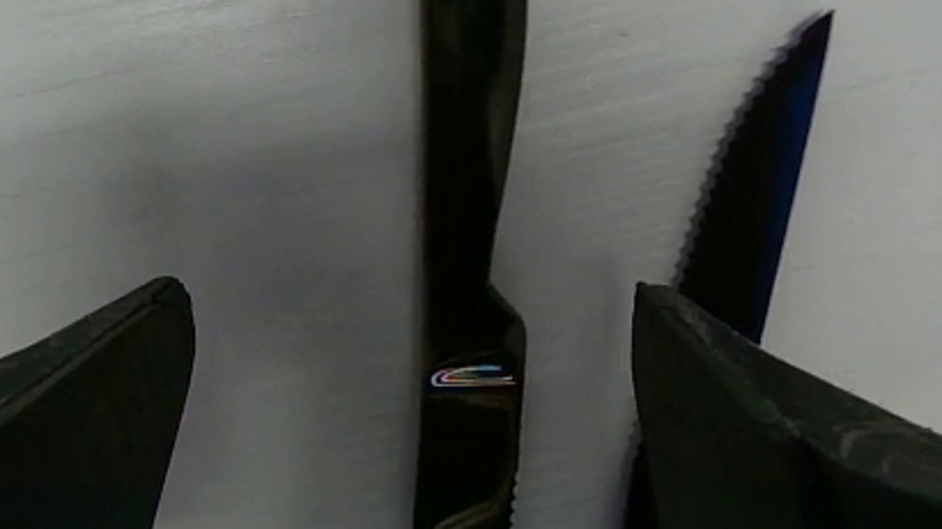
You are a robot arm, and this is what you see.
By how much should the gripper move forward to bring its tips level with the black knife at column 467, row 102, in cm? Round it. 2
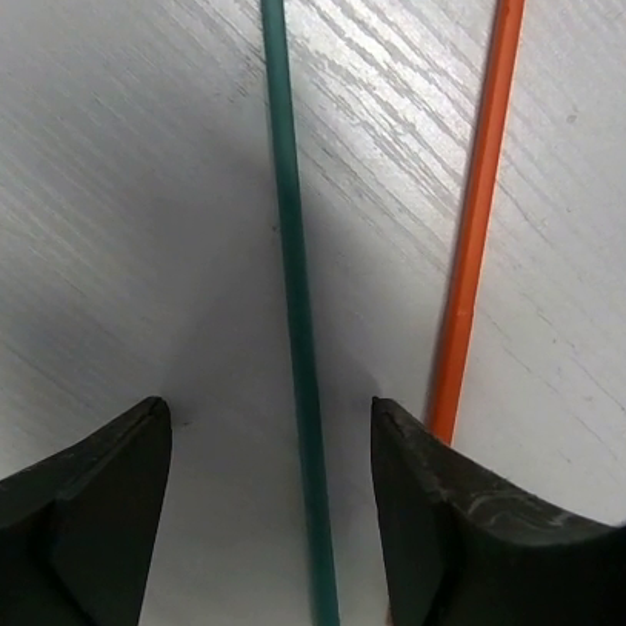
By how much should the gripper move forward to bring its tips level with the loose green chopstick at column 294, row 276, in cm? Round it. 2
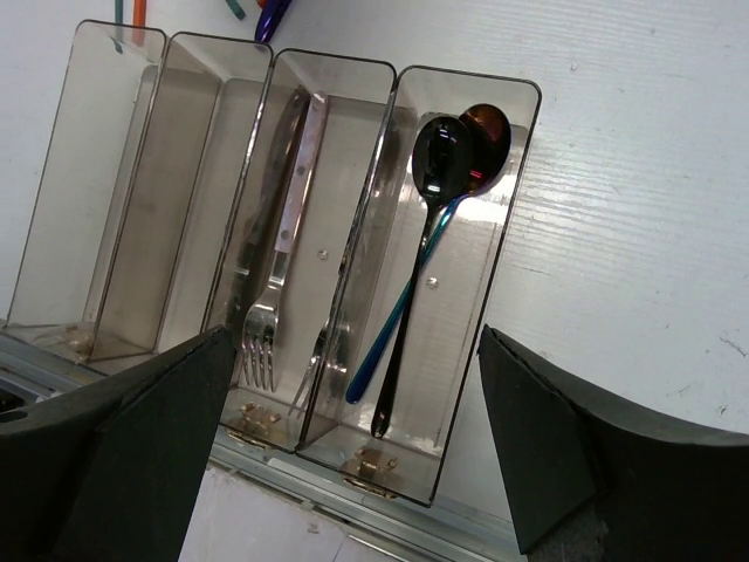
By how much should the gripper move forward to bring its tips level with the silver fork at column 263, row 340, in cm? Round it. 9
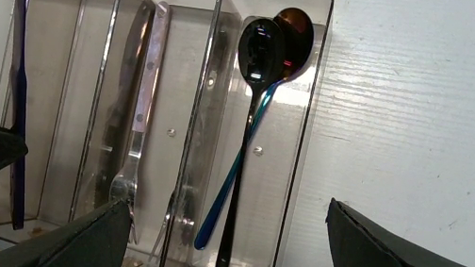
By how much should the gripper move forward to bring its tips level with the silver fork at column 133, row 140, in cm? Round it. 14
